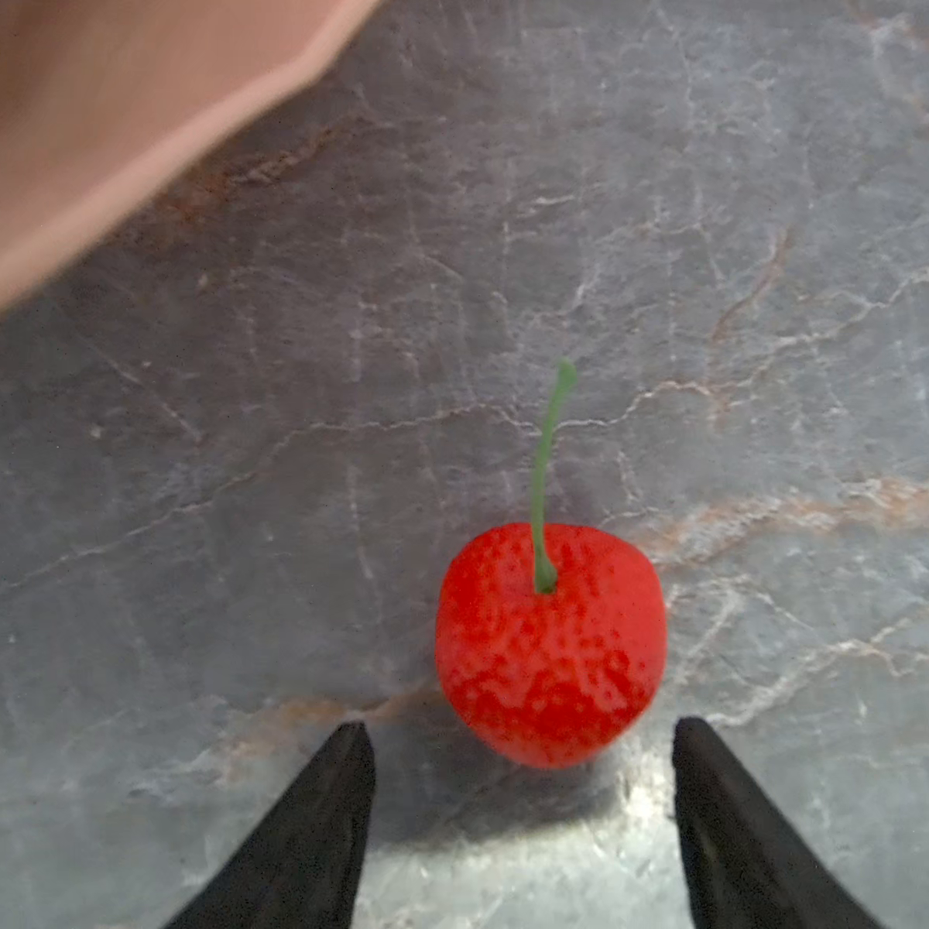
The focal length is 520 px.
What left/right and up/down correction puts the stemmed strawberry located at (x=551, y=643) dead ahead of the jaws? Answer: 0.8 cm right, 2.3 cm up.
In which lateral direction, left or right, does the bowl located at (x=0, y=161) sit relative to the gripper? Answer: Left.
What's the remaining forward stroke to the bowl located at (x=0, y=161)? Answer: 5.5 cm.
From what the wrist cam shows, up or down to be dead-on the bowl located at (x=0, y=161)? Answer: Up.
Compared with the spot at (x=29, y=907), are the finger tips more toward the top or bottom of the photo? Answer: Top.
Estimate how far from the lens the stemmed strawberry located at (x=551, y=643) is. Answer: 8.7 cm.
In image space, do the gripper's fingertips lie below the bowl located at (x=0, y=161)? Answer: Yes.
